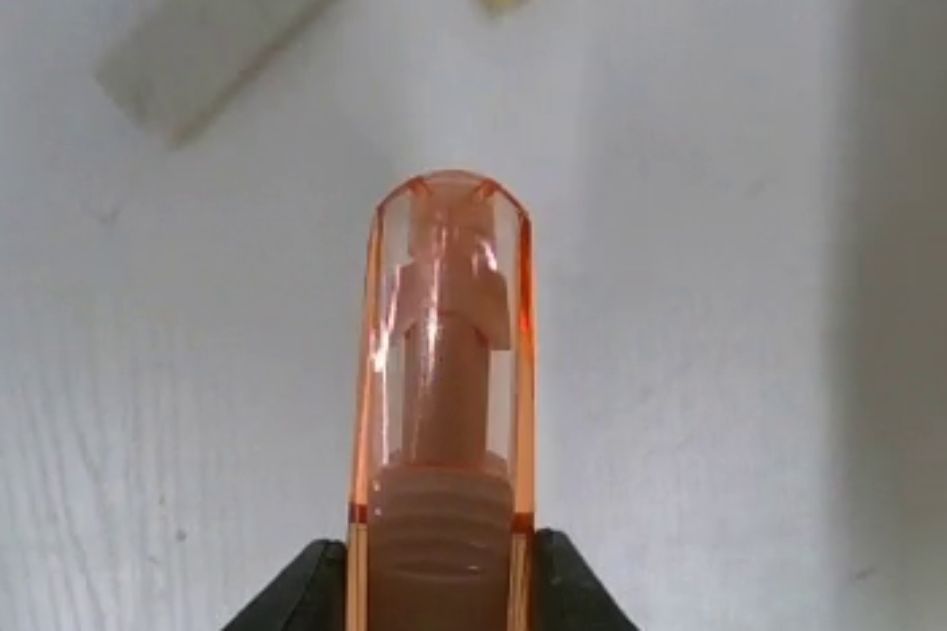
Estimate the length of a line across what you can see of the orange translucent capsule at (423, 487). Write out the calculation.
Physical span ≈ 2.4 cm
Edges: (352, 486), (533, 489)
Span in pixels = sqrt((533 - 352)^2 + (489 - 486)^2) = 181 px
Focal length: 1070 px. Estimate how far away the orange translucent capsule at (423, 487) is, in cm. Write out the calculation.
Distance = focal length * physical span / span in pixels = 1070 * 2.4 / 181 = 14.2 cm
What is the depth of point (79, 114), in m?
0.217
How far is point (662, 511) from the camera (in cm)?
23.0
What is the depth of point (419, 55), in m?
0.215
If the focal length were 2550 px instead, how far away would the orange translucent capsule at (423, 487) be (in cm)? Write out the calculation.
Distance = focal length * physical span / span in pixels = 2550 * 2.4 / 181 = 33.8 cm
